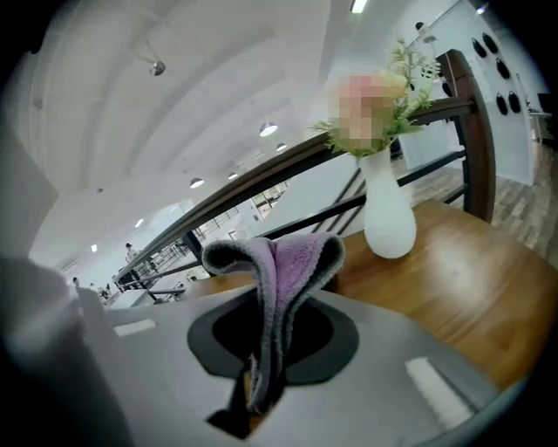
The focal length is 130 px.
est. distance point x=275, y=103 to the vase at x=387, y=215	609 centimeters.
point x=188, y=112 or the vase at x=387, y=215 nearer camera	The vase at x=387, y=215.
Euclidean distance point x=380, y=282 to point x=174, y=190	785 centimeters.
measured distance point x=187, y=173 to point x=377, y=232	728 centimeters.
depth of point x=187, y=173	542 centimeters.
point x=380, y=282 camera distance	22 centimeters.
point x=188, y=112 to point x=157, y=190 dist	426 centimeters.
